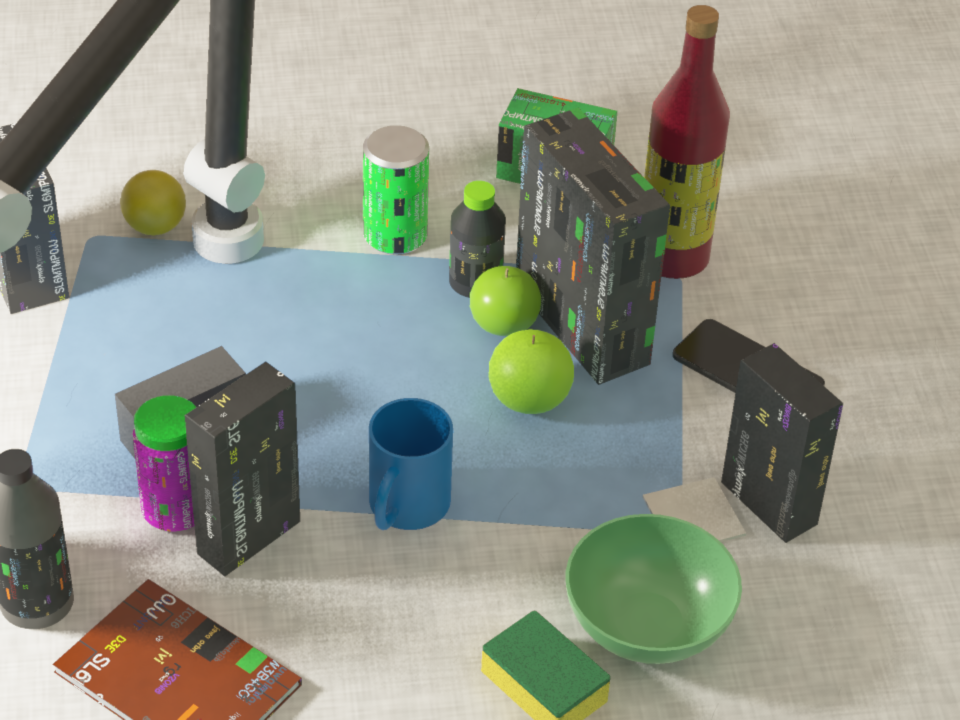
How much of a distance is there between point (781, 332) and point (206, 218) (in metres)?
0.589

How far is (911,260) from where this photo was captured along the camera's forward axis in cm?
229.9

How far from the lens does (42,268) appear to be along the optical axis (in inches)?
85.68

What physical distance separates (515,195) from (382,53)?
0.282 metres

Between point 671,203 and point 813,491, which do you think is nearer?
point 813,491

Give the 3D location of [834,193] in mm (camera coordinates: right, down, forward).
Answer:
(377, -177, 2371)

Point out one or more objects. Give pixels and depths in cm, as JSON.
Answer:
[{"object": "box", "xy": [591, 243], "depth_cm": 206.4}, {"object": "bottle", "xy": [475, 237], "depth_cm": 218.0}]

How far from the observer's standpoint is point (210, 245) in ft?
7.359

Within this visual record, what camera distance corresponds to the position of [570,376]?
2.096 m

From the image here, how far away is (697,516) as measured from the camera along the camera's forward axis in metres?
2.036

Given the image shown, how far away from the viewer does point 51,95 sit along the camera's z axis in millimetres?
1854

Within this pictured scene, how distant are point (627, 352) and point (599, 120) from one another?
30.3cm

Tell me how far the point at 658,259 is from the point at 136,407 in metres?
0.500

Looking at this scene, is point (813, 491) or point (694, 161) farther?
point (694, 161)

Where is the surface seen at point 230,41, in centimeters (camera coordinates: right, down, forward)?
(-23.5, -29.9, 209.8)

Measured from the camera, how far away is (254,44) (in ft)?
8.277

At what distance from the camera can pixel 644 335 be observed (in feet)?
7.025

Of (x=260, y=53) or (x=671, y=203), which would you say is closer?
(x=671, y=203)
